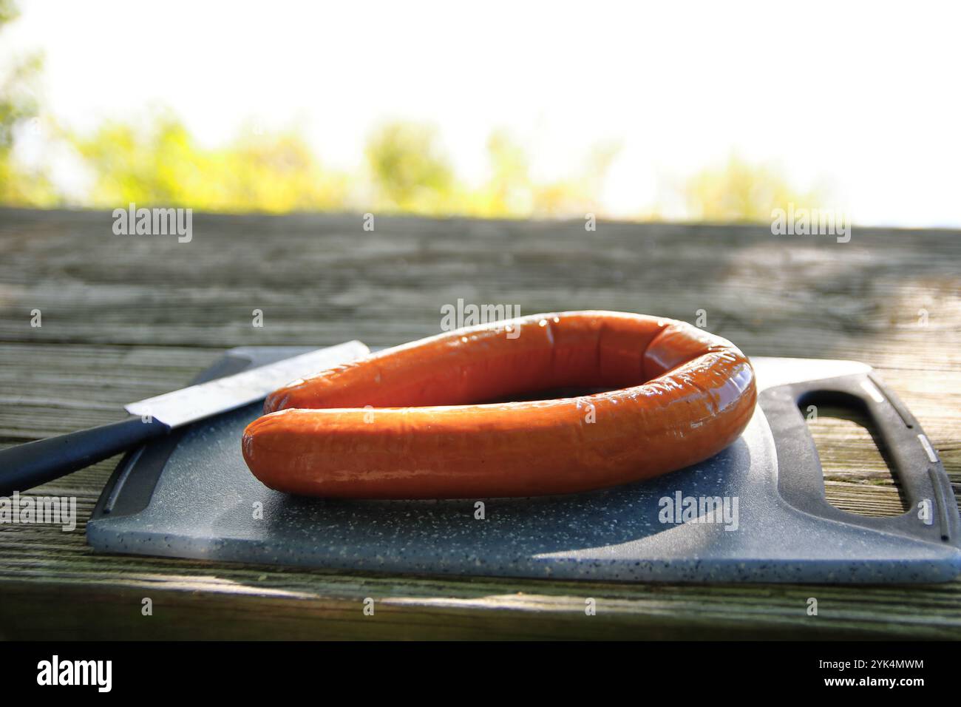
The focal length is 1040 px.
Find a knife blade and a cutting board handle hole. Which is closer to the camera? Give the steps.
Knife blade: at (241, 387), depth ≈ 48.3 cm
Cutting board handle hole: at (852, 457), depth ≈ 43.5 cm
Compare the depths: 43.5 < 48.3
Answer: cutting board handle hole
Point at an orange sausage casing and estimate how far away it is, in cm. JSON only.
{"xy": [508, 442], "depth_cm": 37.3}
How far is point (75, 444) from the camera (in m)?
0.404
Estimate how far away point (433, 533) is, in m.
0.374
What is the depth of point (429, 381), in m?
0.436
